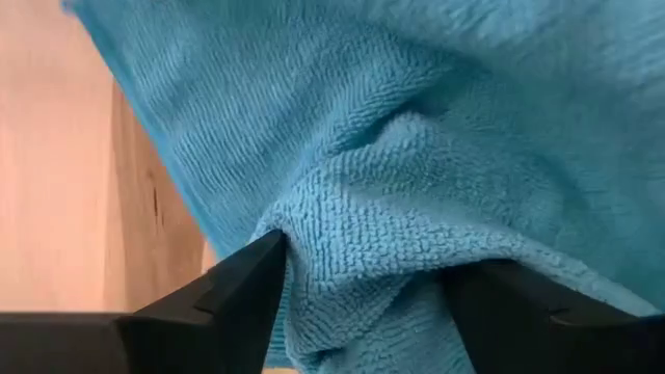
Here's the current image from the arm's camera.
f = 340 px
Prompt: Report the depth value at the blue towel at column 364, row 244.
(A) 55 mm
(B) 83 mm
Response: B

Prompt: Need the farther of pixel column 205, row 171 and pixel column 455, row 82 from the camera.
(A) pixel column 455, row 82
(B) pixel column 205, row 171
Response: B

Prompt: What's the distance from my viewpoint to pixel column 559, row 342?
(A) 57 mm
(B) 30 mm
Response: A

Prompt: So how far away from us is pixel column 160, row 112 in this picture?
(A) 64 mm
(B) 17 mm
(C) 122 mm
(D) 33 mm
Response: C

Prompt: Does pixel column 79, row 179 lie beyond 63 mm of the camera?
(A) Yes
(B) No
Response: A

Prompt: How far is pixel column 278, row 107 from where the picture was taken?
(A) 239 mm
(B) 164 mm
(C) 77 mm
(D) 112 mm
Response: D

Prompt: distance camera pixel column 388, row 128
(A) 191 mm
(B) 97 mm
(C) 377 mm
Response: B

